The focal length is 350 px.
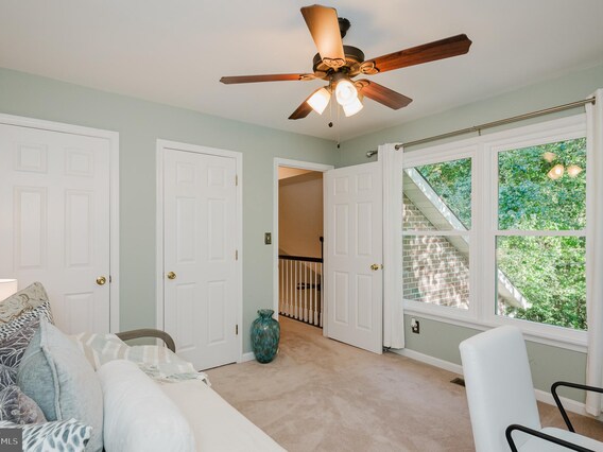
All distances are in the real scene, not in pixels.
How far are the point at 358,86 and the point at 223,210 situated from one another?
6.31 ft

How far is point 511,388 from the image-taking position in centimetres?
149

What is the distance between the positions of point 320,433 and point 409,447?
538 millimetres

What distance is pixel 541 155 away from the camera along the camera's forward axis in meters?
2.77

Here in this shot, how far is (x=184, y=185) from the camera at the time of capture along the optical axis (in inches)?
124

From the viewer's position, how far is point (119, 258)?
280 centimetres

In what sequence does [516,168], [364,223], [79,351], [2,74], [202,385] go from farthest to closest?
[364,223] → [516,168] → [2,74] → [202,385] → [79,351]

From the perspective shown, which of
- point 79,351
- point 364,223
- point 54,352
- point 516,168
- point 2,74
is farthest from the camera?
point 364,223

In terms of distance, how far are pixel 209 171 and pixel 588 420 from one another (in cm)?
351

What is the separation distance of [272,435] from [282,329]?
2423 mm

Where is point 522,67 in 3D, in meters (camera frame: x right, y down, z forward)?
(1.54, -1.11, 2.48)

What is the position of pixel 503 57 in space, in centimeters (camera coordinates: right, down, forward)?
(133, -111, 233)

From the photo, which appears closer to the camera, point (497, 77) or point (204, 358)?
point (497, 77)

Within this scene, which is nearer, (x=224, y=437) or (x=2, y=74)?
(x=224, y=437)

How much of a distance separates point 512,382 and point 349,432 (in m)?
1.14

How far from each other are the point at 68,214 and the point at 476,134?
3444 mm

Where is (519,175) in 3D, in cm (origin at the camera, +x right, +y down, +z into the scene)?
(178, -41, 290)

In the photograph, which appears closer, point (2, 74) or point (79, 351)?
point (79, 351)

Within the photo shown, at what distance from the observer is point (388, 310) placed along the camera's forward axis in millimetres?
3649

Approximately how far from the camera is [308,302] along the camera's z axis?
500 cm

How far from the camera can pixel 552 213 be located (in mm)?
2720

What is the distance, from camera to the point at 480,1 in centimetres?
176

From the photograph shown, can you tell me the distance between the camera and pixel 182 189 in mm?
3145
